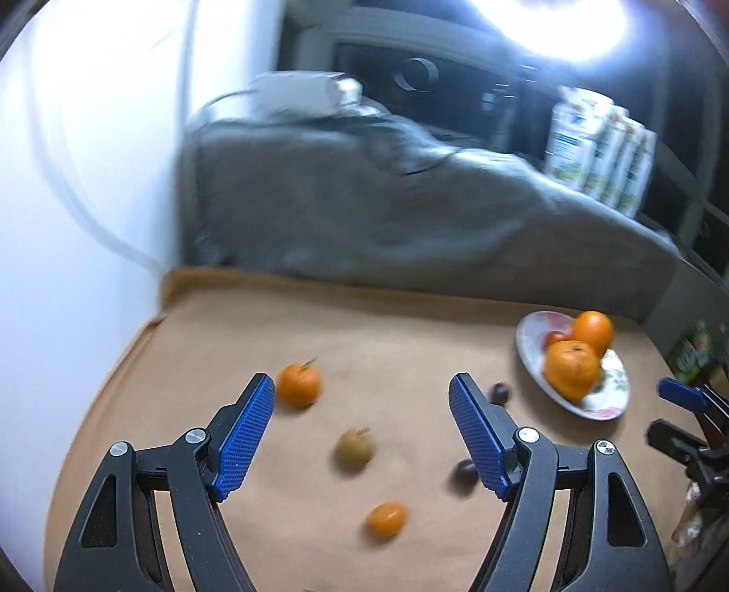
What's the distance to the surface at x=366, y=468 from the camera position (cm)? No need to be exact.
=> 19 cm.
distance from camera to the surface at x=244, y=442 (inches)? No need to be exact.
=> 3 in.
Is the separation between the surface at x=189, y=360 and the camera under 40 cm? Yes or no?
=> Yes.
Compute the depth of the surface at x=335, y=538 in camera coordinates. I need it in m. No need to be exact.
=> 0.14 m.
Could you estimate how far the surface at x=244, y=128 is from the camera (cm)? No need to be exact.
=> 27 cm.
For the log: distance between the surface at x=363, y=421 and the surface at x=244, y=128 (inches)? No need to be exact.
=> 13 in.
